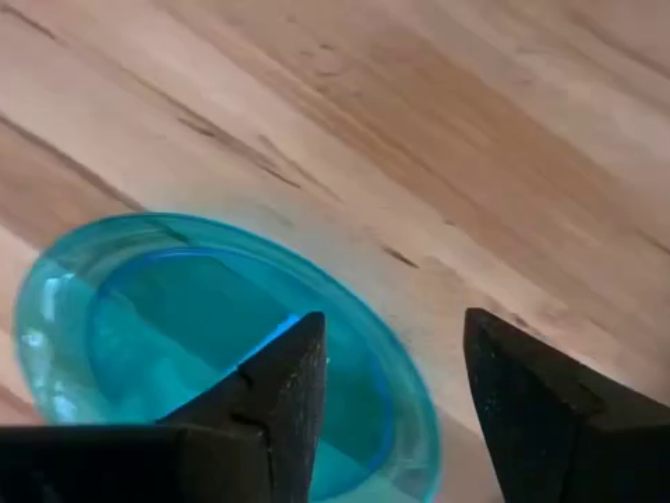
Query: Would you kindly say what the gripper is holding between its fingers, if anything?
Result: The gripper doesn't appear to be holding anything, as its fingers are open.
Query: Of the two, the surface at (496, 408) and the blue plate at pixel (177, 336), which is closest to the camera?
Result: surface at (496, 408)
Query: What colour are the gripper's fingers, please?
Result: Black
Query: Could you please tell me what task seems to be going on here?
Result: Handling a piece of dishware
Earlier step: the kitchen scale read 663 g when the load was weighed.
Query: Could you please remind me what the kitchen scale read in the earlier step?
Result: The kitchen scale read 663 g.
